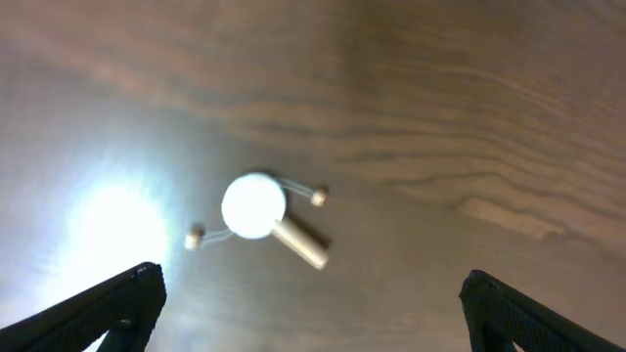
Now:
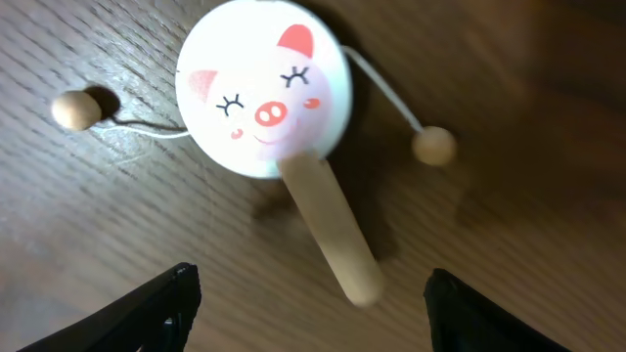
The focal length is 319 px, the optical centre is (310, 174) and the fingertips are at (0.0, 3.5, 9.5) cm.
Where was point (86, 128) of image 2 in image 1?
[197, 246]
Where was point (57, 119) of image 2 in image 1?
[187, 247]
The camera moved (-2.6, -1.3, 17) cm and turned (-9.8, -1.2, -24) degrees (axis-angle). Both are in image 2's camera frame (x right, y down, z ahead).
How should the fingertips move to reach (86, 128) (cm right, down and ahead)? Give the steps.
Same point in image 1: (197, 246)
Lens distortion: small
Corrected for the turn = (197, 246) rotated by (9.8, 1.2, 24) degrees = (198, 142)
Disparity in x = 198 − 86 = 112 px
Pixels from centre = 198 − 310 = -112 px
Depth = (focal length × move right − pixels from centre × move ahead) / disparity = (319 × (-2.6) − (-112) × 17) / 112 = (-829.4 − (-1904)) / 112 = 1074.6 / 112 = 9.6 cm
Right of the camera = (x − centre x) × depth / focal length = (86 − 310) × 9.6 / 319 = -6.7 cm
Down from the camera = (y − centre y) × depth / focal length = (128 − 174) × 9.6 / 319 = -1.4 cm
Offset = (right, down, depth) − fingertips = (-6.7, -1.4, 9.6) − (0.0, 3.5, 9.5) = (-6.7, -4.9, 0.1) cm
Between the fingers? no
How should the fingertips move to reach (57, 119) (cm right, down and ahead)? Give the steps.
Same point in image 1: (187, 247)
Lens distortion: small
Corrected for the turn = (187, 247) rotated by (9.8, 1.2, 24) degrees = (188, 139)
Disparity in x = 188 − 57 = 131 px
Pixels from centre = 188 − 310 = -122 px
Depth = (focal length × move right − pixels from centre × move ahead) / disparity = (319 × (-2.6) − (-122) × 17) / 131 = (-829.4 − (-2074)) / 131 = 1244.6 / 131 = 9.5 cm
Right of the camera = (x − centre x) × depth / focal length = (57 − 310) × 9.5 / 319 = -7.5 cm
Down from the camera = (y − centre y) × depth / focal length = (119 − 174) × 9.5 / 319 = -1.6 cm
Offset = (right, down, depth) − fingertips = (-7.5, -1.6, 9.5) − (0.0, 3.5, 9.5) = (-7.5, -5.1, 0.0) cm
Between the fingers? no
